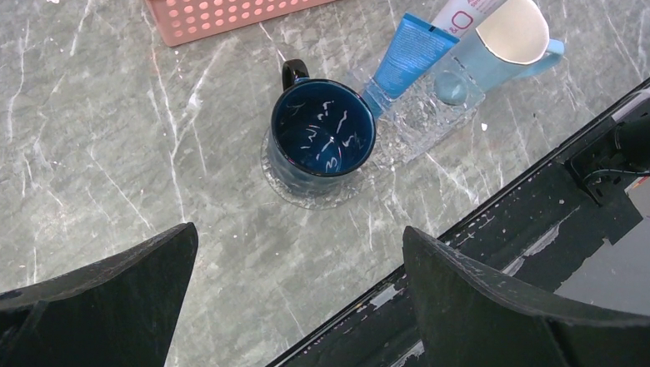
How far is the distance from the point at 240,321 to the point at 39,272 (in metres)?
0.181

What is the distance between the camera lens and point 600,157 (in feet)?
1.512

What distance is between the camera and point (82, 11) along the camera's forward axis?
0.373 metres

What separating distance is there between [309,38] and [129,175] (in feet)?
0.824

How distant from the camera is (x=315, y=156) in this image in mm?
377

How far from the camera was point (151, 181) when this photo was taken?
344mm

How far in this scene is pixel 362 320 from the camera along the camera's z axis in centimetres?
35.3

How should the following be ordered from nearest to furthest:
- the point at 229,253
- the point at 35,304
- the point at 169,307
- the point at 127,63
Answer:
the point at 35,304 < the point at 169,307 < the point at 229,253 < the point at 127,63

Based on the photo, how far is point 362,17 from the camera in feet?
1.481

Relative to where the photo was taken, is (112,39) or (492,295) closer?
(492,295)

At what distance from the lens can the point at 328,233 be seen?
1.215ft

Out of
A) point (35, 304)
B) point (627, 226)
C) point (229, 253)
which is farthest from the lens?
point (627, 226)

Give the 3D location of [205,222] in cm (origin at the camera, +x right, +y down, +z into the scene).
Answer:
(-11.6, 3.8, 34.5)

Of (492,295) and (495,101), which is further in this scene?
(495,101)

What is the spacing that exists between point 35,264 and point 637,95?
760 mm

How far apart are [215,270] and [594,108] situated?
20.90 inches

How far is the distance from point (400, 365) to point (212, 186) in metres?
0.253

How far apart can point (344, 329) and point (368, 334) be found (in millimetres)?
25

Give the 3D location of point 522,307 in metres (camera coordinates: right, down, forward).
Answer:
(0.038, 0.024, 0.069)

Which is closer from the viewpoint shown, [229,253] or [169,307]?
[169,307]

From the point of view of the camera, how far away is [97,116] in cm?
34.8

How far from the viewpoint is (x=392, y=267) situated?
37.6 centimetres

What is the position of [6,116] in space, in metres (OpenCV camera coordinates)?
(-0.303, -0.063, 0.329)
